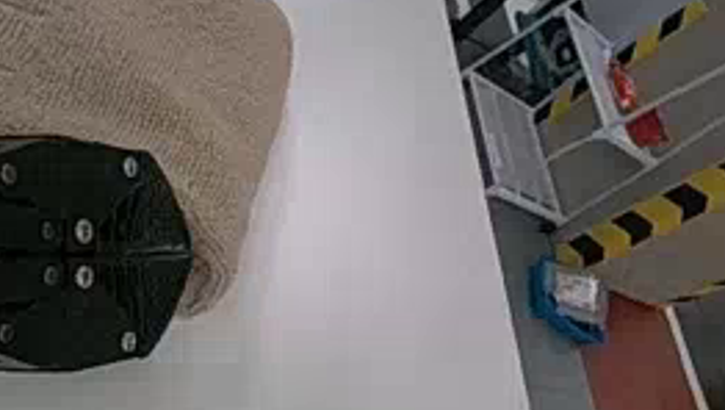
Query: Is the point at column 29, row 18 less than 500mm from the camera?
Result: Yes.
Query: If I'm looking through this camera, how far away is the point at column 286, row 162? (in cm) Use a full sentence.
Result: In this image, the depth of the point at column 286, row 162 is roughly 32.9cm.
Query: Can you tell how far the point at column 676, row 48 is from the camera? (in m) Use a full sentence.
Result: The camera is separated from the point at column 676, row 48 by 2.136m.
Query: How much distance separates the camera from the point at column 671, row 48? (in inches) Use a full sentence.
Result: The point at column 671, row 48 has a depth from the camera of 84.7in.
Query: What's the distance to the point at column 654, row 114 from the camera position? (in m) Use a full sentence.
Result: The depth of the point at column 654, row 114 is 1.872m.
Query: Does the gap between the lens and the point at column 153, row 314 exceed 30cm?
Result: No.
